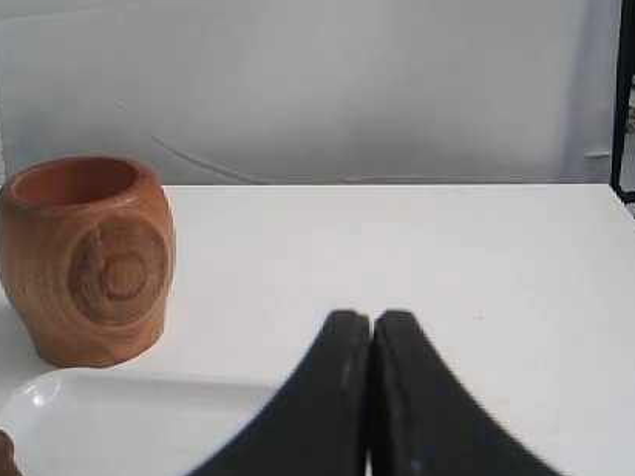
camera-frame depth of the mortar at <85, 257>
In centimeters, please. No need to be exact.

The mortar at <85, 257> sits about 44cm away.

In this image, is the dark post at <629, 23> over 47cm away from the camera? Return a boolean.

true

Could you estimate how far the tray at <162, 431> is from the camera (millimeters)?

Roughly 430mm.

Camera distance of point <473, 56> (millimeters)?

About 757mm.

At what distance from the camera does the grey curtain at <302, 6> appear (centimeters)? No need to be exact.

Its depth is about 74cm.

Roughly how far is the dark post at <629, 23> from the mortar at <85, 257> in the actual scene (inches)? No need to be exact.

It comes to 23in.

